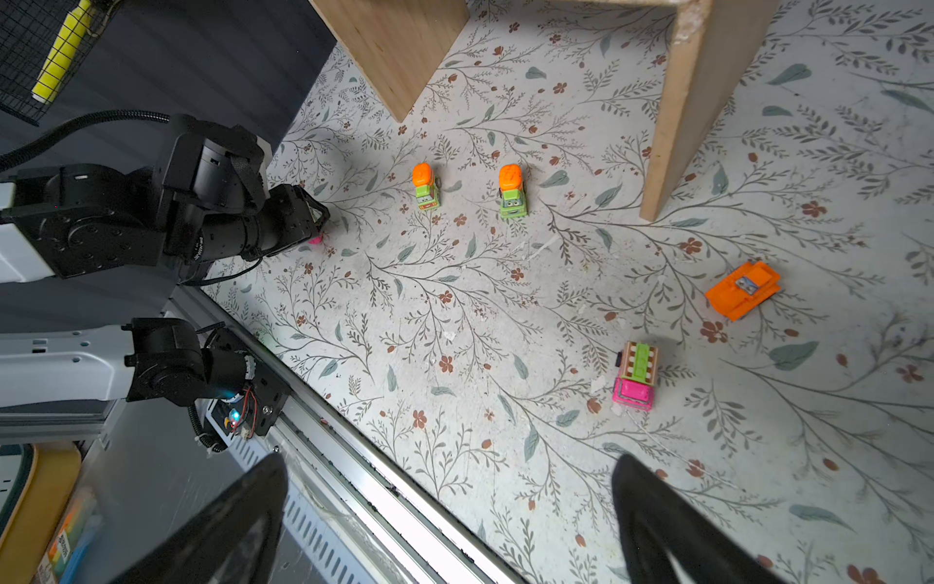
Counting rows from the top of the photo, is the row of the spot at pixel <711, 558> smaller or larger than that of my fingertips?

larger

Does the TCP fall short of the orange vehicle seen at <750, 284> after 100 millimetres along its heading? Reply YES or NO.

YES

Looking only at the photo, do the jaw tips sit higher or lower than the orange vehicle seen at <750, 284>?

lower

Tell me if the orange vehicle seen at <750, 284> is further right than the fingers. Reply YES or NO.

YES

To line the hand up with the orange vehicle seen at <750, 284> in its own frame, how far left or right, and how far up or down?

234 millimetres right, 26 millimetres down

